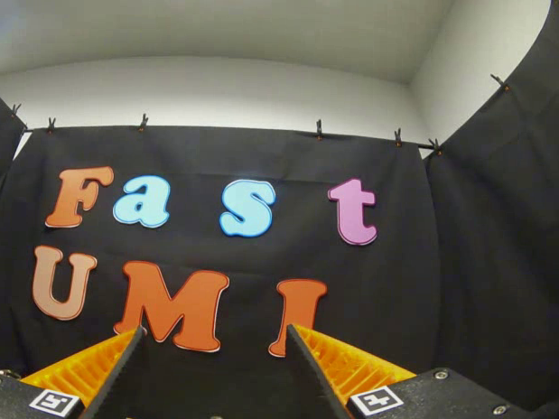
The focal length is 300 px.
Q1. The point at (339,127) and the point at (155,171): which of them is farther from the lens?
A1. The point at (339,127).

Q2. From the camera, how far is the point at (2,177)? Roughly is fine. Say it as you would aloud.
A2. Eighty centimetres.

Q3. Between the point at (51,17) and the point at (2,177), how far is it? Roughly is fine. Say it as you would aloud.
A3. Two hundred one centimetres.

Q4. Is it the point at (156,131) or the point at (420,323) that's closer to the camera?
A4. The point at (420,323).

